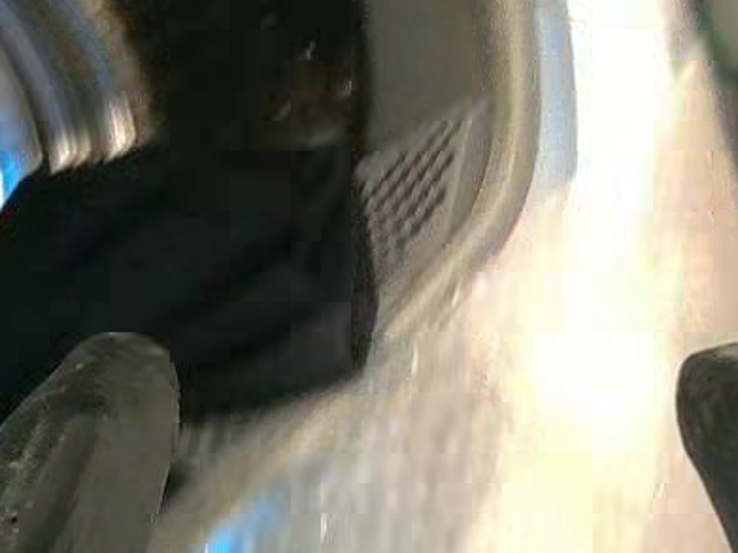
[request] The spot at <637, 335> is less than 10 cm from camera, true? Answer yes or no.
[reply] no
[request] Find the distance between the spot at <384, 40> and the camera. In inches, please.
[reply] The depth is 13.4 in.
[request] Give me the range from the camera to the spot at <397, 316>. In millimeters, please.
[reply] About 221 mm from the camera.
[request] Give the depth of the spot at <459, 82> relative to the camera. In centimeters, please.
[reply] 30.1 cm, roughly.
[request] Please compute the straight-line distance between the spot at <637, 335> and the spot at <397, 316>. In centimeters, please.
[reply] Estimated: 10.4 cm.
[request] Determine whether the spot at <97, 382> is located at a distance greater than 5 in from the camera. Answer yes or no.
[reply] no
